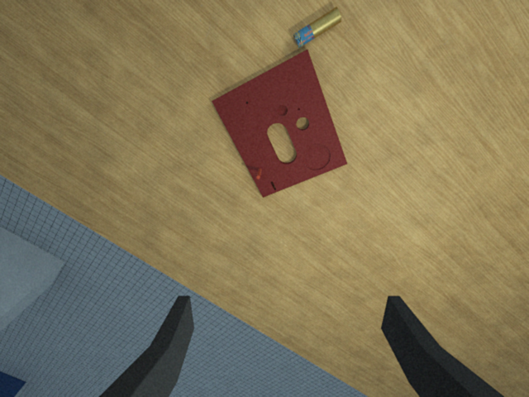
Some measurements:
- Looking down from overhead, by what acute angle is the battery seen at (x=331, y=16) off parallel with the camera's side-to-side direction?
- 29°
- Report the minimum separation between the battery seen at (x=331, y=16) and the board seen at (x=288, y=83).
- 0.3 inches
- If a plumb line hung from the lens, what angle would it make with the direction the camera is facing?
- 28°
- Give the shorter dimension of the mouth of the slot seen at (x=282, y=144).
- 1.5 inches
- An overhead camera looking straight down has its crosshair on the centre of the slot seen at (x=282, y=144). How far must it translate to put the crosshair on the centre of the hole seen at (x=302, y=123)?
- 2.1 inches
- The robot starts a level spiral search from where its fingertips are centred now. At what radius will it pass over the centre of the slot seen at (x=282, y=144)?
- 1.1 inches
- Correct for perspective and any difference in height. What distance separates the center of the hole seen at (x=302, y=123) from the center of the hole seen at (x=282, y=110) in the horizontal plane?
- 1.7 inches
